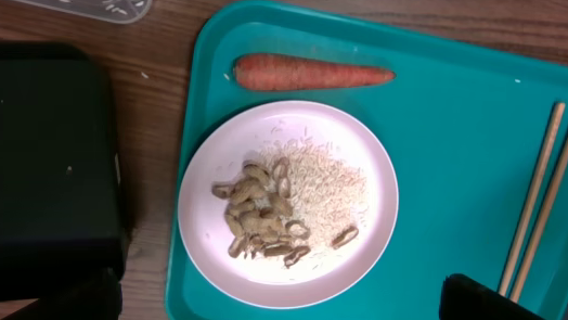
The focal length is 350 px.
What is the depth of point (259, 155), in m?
0.29
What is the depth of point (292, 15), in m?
0.27
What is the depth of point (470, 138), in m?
0.32
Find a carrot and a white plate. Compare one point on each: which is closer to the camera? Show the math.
Carrot: pixel (267, 73), depth ≈ 25.8 cm
White plate: pixel (282, 122), depth ≈ 28.7 cm
Comparison: 25.8 < 28.7
Closer to the camera: carrot
